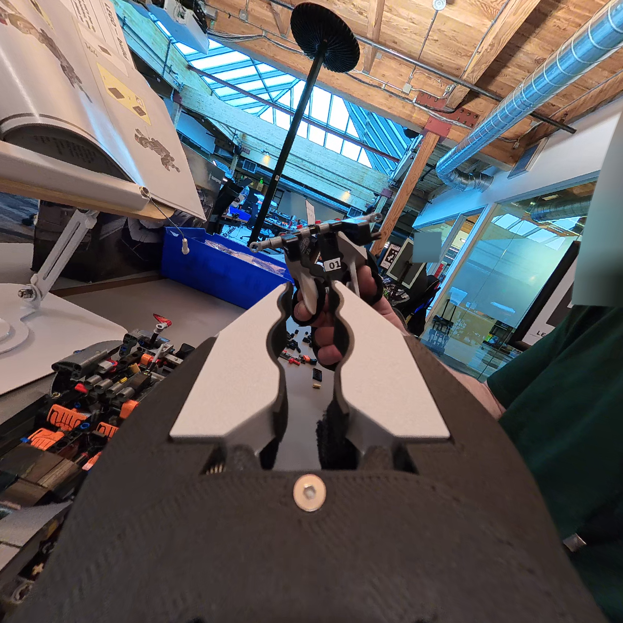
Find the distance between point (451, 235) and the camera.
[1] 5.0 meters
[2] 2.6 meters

1

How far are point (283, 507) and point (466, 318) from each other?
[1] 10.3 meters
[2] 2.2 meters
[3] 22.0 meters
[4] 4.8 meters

4

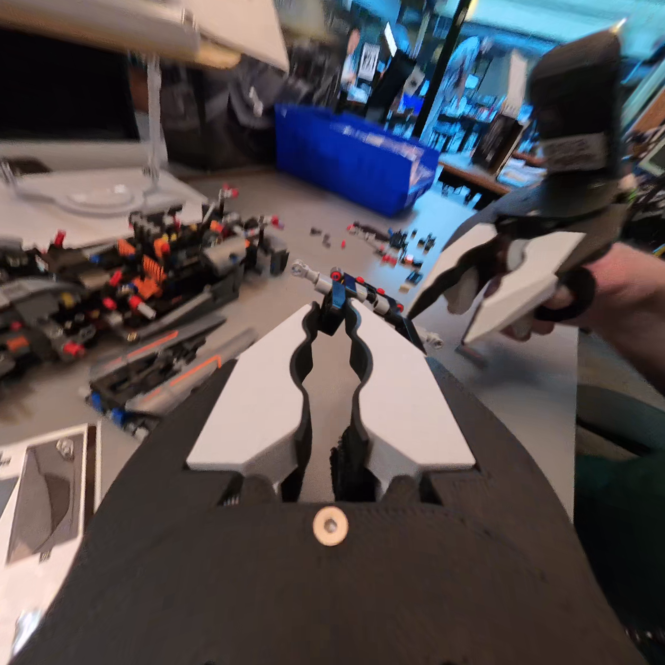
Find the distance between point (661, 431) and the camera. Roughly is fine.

0.4 meters.

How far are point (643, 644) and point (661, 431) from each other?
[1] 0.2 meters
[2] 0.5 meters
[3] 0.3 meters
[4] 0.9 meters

3

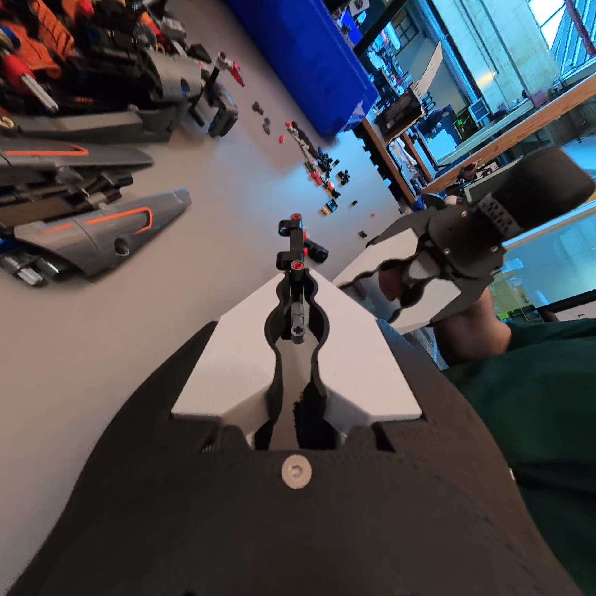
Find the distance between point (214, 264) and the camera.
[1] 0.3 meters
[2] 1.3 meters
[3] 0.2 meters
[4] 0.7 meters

3

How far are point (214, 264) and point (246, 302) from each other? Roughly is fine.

0.1 meters.

